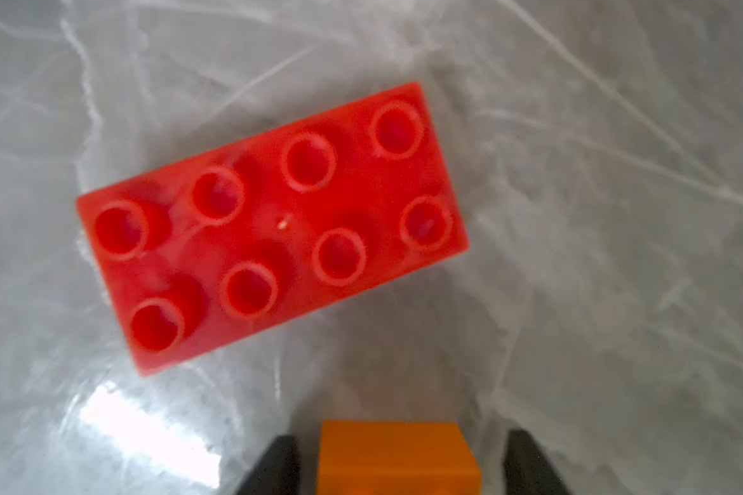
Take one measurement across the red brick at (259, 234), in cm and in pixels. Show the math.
True span ≈ 6.3 cm
Edge pixels: (107, 288), (446, 170)
Apparent span = sqrt((446 - 107)^2 + (288 - 170)^2) = 359 px
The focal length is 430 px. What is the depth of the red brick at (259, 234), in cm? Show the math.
Depth = focal length * true span / apparent span = 430 * 6.3 / 359 = 7.5 cm
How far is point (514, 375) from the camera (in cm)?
10.4
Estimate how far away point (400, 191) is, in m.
0.079
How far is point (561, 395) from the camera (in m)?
0.106
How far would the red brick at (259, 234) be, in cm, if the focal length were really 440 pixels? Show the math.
Depth = focal length * true span / apparent span = 440 * 6.3 / 359 = 7.7 cm
